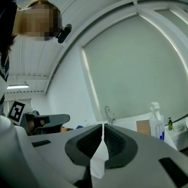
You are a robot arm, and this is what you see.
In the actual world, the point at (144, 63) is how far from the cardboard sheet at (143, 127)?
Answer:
distance from the point at (144, 63) to the cardboard sheet at (143, 127) is roughly 0.785 m
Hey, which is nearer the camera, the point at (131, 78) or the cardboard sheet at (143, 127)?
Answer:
Weighing the point at (131, 78) against the cardboard sheet at (143, 127) for camera distance, the nearer is the cardboard sheet at (143, 127).
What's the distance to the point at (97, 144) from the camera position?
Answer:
The distance between the lens and the point at (97, 144) is 0.084 m.
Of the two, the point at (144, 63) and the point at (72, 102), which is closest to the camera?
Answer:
When the point at (144, 63) and the point at (72, 102) are compared by distance to the camera, the closer is the point at (144, 63).
